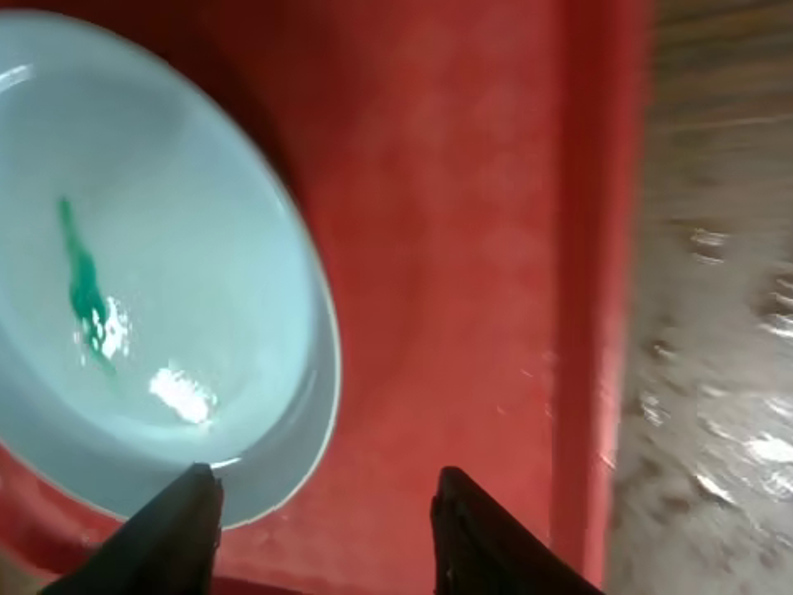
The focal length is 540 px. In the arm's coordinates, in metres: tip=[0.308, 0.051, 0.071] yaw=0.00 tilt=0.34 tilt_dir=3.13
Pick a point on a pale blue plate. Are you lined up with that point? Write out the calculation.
Pale blue plate: at (98, 266)
Where the gripper would land: (413, 308)
Offset right in the image ≈ -0.115 m
Offset up in the image ≈ -0.001 m
Image right, in the arm's axes = (cos(yaw), sin(yaw)) = (cos(0.00), sin(0.00)) = (1.000, 0.000)
Image up, in the arm's axes = (-sin(yaw), cos(yaw)) = (0.000, 1.000)
Move = offset right · image right + offset up · image up = -0.115 · (1.000, 0.000) + (-0.001) · (0.000, 1.000) = (-0.115, -0.001) m
New position = tip + move = (0.308, 0.051) + (-0.115, -0.001) = (0.193, 0.050) m
Length of the move = √((-0.115)² + (-0.001)²) = 0.115 m
Lined up (within 0.02 m)? 0.115 ≥ 0.02, so no
